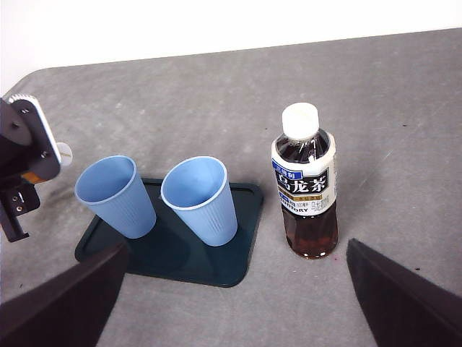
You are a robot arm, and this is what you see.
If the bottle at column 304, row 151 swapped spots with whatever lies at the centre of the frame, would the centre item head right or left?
right
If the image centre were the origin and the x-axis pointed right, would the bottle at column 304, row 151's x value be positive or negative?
positive
